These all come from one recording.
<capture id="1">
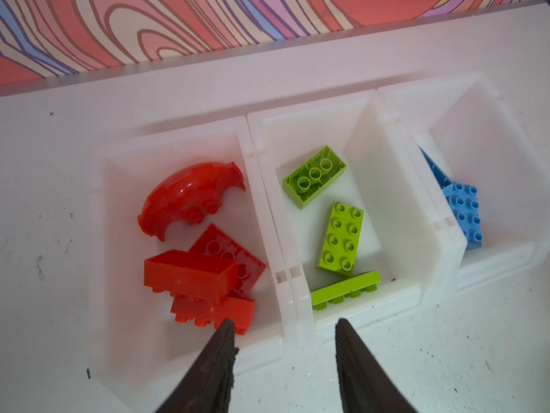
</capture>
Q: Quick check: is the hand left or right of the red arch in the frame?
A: right
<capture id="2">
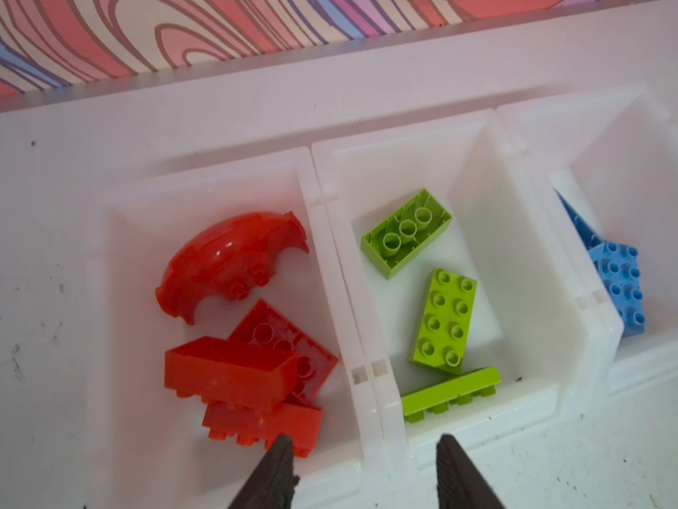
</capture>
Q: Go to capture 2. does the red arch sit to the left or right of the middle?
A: left
